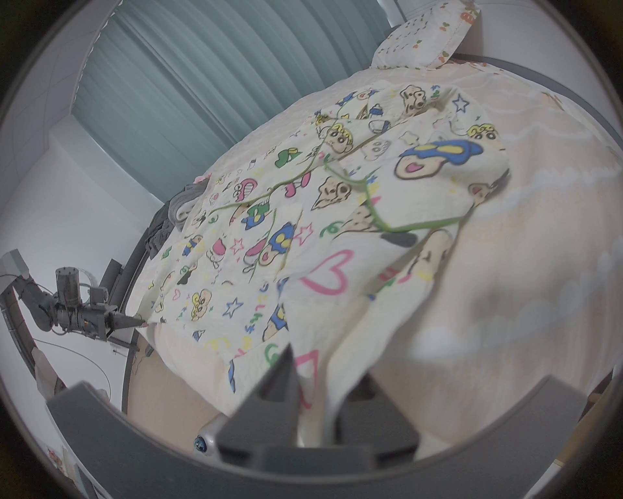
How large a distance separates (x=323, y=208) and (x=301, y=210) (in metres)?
0.033

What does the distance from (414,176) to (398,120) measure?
16.7 cm

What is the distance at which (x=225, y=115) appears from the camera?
3.884ft

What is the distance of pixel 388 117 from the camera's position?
0.175 m

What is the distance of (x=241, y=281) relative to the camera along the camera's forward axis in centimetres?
16.3

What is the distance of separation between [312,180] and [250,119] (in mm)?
1623

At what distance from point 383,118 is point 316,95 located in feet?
3.097

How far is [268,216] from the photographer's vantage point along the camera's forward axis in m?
0.199

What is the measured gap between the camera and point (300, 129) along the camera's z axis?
31.8cm

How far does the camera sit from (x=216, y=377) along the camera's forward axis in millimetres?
119

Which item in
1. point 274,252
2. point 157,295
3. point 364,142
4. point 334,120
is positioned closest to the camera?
point 274,252

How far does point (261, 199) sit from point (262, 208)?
0.097ft

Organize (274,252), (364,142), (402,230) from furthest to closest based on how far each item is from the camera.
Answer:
(364,142) → (274,252) → (402,230)

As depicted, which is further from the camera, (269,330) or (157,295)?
(157,295)

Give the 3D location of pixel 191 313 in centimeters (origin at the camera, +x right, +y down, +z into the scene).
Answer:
(-16.0, 8.3, 18.9)

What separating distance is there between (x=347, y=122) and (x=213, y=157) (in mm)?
1940

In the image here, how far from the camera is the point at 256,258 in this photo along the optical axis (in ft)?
0.559

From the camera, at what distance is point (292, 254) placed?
139mm

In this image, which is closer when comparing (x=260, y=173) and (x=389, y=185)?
(x=389, y=185)

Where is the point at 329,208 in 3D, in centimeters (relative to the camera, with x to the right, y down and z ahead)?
(1.6, -3.7, 14.3)

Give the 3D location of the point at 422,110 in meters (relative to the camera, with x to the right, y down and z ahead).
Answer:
(0.140, -0.175, 0.148)

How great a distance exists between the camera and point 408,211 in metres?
0.075
